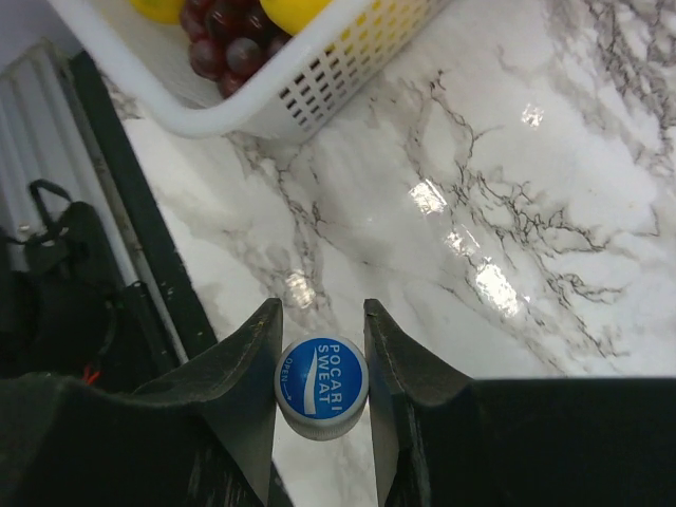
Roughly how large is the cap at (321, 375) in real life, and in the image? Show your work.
Physical span ≈ 2.8 cm
Edge pixels: (321, 337), (321, 439)
Span in the image = 439 − 337 = 102 px
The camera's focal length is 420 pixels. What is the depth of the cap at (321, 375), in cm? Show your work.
Depth = focal length × physical span ÷ span in the image = 420 × 2.8 ÷ 102 = 11.5 cm
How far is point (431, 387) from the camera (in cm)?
7.4
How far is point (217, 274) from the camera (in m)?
0.29
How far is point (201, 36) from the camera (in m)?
0.25
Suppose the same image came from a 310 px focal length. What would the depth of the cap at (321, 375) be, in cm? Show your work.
Depth = focal length × physical span ÷ span in the image = 310 × 2.8 ÷ 102 = 8.5 cm
